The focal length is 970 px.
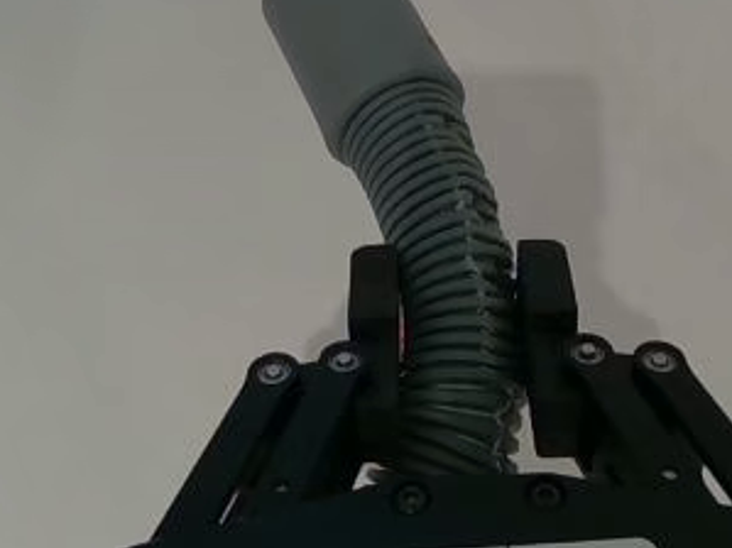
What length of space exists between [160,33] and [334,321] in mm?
111

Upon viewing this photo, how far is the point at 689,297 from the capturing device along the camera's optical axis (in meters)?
0.265

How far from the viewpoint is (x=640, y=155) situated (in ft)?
0.917

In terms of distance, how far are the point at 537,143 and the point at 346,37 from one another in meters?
0.118

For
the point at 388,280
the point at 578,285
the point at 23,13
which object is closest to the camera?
the point at 388,280

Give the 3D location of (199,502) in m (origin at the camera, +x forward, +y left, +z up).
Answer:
(0.133, 0.022, -0.030)

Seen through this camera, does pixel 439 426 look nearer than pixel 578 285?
Yes

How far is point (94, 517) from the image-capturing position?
255 mm

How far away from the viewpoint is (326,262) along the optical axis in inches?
10.76

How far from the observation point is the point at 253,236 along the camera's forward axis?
27.7 centimetres

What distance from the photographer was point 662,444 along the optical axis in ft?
0.443

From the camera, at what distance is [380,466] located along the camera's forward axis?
0.159 meters

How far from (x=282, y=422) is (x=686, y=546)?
64 millimetres

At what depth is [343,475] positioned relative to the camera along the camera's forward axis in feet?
0.500

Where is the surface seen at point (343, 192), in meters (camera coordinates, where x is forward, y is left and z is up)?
(0.280, 0.006, 0.024)

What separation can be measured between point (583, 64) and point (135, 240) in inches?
5.68

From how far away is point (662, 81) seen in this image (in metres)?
0.287

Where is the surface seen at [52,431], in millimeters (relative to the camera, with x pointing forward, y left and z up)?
(262, 81, -40)

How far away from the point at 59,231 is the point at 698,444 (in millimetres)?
200

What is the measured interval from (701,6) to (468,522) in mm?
235

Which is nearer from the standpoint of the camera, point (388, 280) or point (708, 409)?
point (708, 409)

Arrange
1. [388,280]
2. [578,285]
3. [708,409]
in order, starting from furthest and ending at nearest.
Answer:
[578,285] → [388,280] → [708,409]

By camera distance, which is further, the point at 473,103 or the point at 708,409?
the point at 473,103
